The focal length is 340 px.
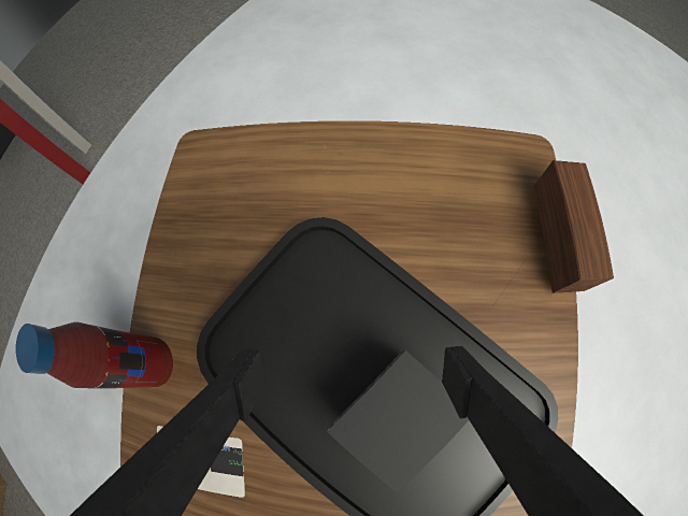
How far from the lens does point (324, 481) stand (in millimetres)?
216

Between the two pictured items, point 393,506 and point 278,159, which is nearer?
point 393,506

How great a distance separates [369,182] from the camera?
292 mm

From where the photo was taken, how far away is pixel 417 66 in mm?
334

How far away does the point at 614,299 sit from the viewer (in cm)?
23.6

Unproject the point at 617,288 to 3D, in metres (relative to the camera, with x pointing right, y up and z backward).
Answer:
(0.251, -0.028, -0.238)

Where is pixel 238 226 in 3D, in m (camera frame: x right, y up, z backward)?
(-0.095, 0.029, -0.293)

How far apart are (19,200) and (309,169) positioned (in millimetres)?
2011

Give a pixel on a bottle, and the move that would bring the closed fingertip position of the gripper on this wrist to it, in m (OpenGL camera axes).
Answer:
(94, 356), offset (-0.164, -0.021, -0.046)

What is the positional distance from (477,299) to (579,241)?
9.3 cm

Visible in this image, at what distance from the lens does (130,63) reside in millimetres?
1414

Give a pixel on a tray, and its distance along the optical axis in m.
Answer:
(332,352), 0.249 m

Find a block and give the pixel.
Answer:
(399,421)

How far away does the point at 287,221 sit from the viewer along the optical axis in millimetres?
289

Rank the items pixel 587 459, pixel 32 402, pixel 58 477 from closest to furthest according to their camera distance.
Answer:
1. pixel 587 459
2. pixel 58 477
3. pixel 32 402

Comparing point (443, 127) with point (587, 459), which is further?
point (443, 127)

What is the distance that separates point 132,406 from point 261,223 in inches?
8.47

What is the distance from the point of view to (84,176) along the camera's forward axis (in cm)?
107.0

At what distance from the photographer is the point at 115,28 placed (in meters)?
1.643

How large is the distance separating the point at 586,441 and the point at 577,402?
1.50 inches
